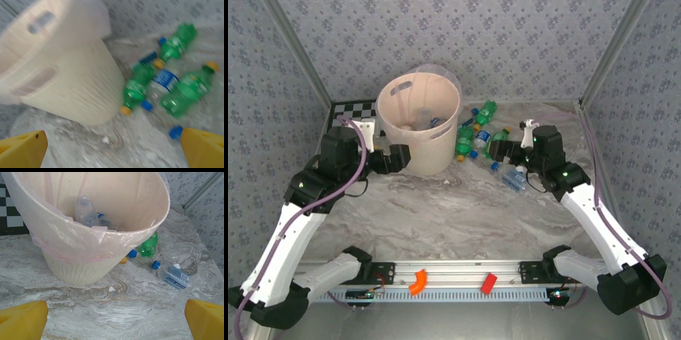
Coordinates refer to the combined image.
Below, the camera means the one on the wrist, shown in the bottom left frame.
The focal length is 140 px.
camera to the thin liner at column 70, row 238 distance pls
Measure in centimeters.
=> 16.4cm.
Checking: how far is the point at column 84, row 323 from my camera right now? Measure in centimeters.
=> 38.0cm.
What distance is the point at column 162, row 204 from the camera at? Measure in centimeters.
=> 26.4cm.
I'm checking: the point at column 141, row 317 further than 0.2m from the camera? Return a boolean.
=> True
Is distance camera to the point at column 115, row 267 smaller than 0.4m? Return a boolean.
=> False
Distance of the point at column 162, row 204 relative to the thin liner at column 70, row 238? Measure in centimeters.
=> 19.4cm.
